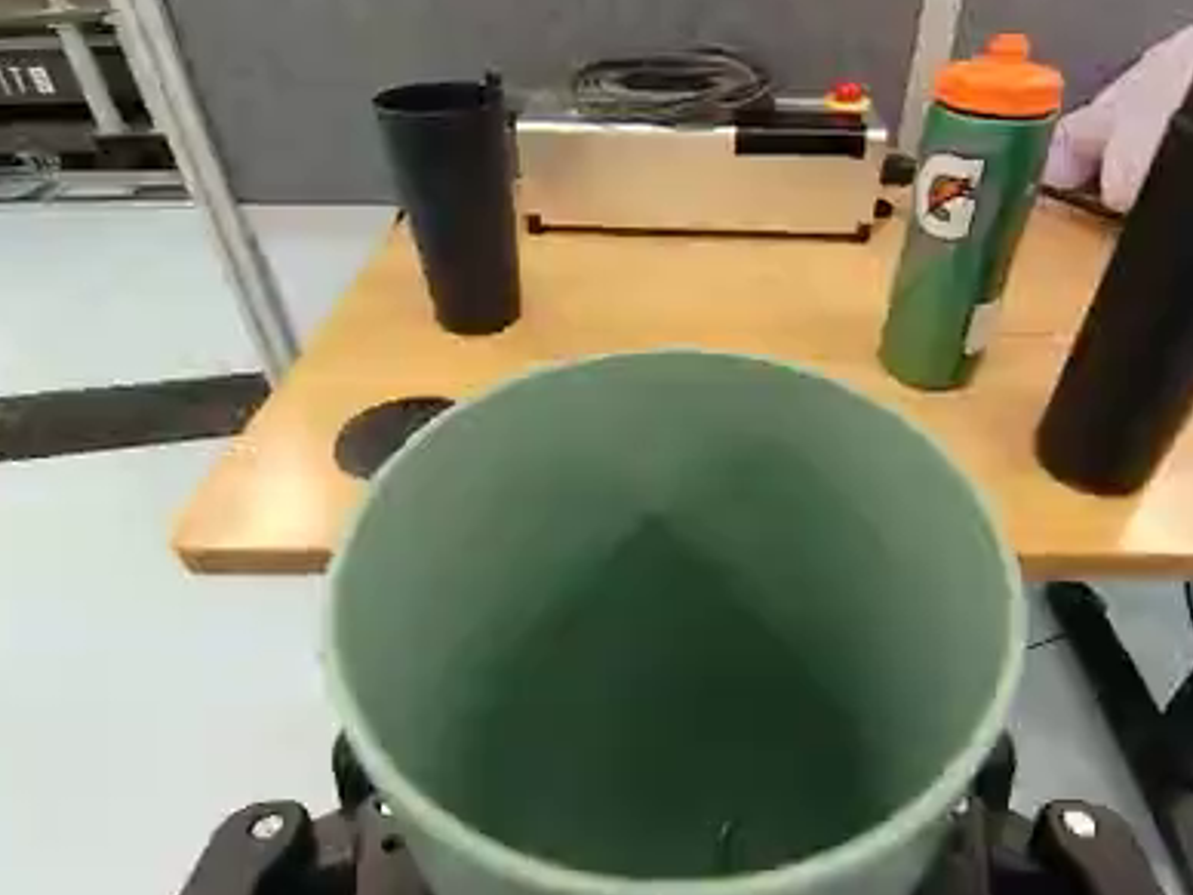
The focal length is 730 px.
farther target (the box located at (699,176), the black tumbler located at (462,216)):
box
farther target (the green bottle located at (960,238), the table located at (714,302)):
table
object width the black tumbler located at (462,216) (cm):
8.2
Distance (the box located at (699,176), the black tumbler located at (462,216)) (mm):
272
